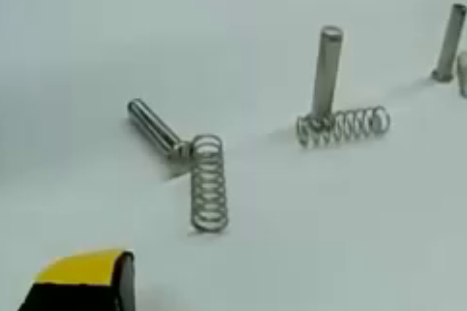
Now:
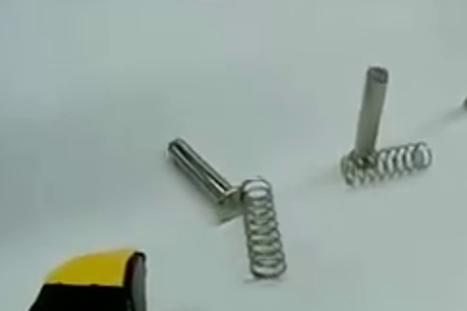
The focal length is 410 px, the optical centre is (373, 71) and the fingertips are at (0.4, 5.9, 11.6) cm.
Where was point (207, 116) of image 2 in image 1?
[170, 81]
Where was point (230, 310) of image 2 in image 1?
[174, 264]
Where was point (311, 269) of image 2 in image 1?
[257, 225]
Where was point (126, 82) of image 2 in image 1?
[97, 51]
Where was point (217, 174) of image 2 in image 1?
[169, 132]
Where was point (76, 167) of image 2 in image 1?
[40, 128]
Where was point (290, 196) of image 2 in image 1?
[241, 153]
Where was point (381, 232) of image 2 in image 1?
[331, 192]
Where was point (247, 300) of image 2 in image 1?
[191, 254]
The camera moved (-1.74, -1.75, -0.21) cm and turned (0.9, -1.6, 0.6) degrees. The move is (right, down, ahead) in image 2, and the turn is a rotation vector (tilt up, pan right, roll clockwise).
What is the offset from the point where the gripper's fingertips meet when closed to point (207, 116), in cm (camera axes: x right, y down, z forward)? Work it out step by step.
In image 1: (170, 81)
Lens distortion: too large to triangulate
Depth ≈ 25.0 cm
Right of the camera ≈ -10.8 cm
Down from the camera ≈ 2.9 cm
From the fingertips = (right, down, depth) - fingertips = (-10.8, 2.9, 25.0) - (0.4, 5.9, 11.6) = (-11.2, -3.0, 13.4) cm
Between the fingers? no
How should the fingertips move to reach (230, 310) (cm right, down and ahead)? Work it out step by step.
In image 1: (174, 264)
Lens distortion: too large to triangulate
Depth ≈ 13.7 cm
Right of the camera ≈ -5.7 cm
Down from the camera ≈ 9.6 cm
From the fingertips = (right, down, depth) - fingertips = (-5.7, 9.6, 13.7) - (0.4, 5.9, 11.6) = (-6.1, 3.7, 2.1) cm
Between the fingers? no
